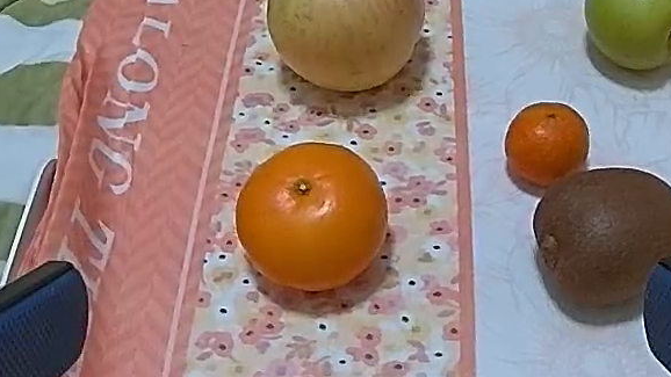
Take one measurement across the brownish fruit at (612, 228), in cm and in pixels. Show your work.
Actual size ≈ 5.2 cm
Opposite edges: (602, 168), (626, 303)
Apparent size = √((626 − 602)² + (303 − 168)²) = 137 px
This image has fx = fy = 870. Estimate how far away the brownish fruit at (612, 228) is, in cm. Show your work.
Depth = focal length × actual size ÷ apparent size = 870 × 5.2 ÷ 137 = 33.0 cm
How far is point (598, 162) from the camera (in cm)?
37.6
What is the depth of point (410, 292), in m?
0.334
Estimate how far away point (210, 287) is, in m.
0.340
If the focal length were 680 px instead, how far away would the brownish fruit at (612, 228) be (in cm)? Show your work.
Depth = focal length × actual size ÷ apparent size = 680 × 5.2 ÷ 137 = 25.8 cm
